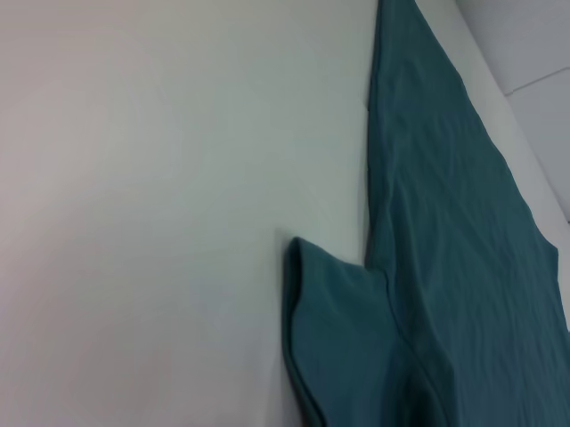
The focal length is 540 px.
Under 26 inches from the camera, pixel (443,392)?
yes
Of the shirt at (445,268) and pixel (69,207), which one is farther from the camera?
the shirt at (445,268)
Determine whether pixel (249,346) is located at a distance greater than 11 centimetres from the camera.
yes
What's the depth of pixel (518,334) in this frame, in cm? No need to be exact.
~52 centimetres
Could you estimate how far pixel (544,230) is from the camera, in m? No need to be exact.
~0.87 metres
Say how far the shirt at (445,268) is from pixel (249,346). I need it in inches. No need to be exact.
~10 inches
